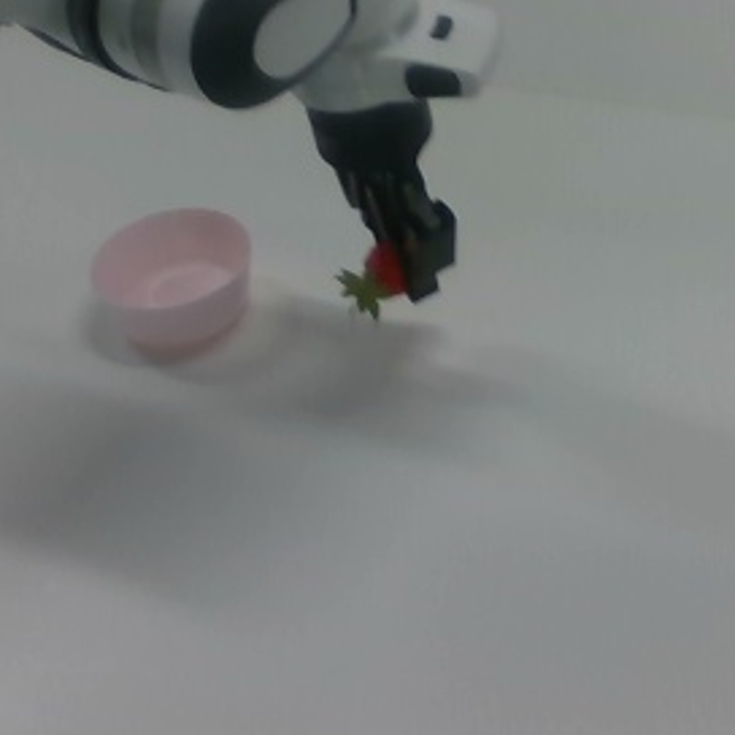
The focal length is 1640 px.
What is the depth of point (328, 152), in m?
0.994
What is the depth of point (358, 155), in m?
0.983
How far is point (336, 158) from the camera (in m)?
0.992
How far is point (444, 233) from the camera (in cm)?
100.0
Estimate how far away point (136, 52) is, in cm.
86.2
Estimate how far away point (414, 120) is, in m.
0.985
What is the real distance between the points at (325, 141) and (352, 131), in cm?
2.4
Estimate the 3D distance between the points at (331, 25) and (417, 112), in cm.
13.1
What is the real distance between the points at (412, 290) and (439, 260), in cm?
4.4
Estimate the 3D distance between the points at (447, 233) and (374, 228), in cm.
9.5
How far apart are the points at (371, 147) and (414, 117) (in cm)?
3.2
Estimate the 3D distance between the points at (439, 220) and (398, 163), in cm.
4.2
